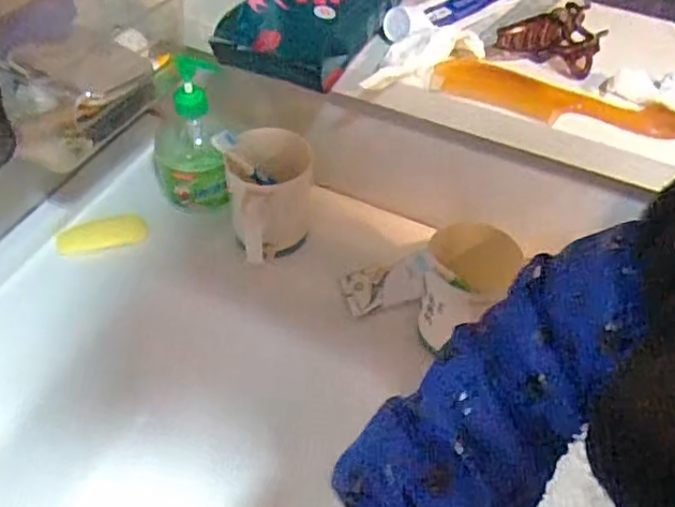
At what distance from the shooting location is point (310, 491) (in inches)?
24.55

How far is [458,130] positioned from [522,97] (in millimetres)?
61

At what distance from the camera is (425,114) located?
1.885ft

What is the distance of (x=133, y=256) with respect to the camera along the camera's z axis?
64.8cm

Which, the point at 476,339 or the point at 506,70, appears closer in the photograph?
the point at 476,339

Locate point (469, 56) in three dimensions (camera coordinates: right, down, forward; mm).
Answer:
(117, -174, 572)

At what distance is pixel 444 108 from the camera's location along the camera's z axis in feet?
1.847

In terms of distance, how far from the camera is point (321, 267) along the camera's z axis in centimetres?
65.1

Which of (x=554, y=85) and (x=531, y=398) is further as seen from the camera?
(x=554, y=85)

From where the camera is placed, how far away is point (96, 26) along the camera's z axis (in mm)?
576

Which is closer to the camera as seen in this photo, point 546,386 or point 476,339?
point 546,386

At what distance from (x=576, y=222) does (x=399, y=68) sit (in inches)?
8.41

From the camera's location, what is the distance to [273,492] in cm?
62.1

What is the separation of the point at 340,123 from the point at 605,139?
25.0 centimetres

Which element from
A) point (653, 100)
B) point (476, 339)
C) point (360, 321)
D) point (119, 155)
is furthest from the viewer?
point (119, 155)

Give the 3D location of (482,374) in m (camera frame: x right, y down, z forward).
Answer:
(0.073, 0.061, 0.330)

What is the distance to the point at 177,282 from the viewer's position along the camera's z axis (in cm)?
64.7

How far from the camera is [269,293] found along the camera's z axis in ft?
2.098

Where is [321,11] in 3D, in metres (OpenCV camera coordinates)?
(-0.012, -0.194, 0.518)

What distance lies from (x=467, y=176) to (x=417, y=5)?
0.556 ft

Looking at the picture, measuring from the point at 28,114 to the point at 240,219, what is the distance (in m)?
0.198

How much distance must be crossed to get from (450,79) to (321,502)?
404mm

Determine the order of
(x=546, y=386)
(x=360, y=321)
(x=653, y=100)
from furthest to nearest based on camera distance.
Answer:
(x=360, y=321)
(x=653, y=100)
(x=546, y=386)
